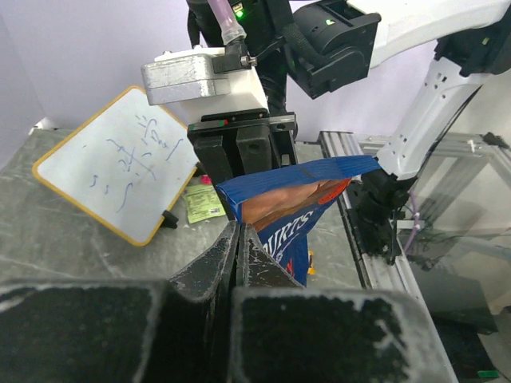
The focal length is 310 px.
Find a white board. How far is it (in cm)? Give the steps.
Location: (124, 165)
Edge pixels: (79, 127), (178, 195)
Size in pixels = √((178 − 79)² + (195 − 127)²) = 120 px
Real size ≈ 20.9 cm
Distance from the camera = focal length × real size ÷ size in pixels = 310 × 20.9 ÷ 120 = 54.0 cm
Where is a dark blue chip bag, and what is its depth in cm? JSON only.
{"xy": [283, 201], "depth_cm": 15.8}
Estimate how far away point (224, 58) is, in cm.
17.0
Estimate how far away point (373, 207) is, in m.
0.61
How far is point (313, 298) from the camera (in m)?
0.04
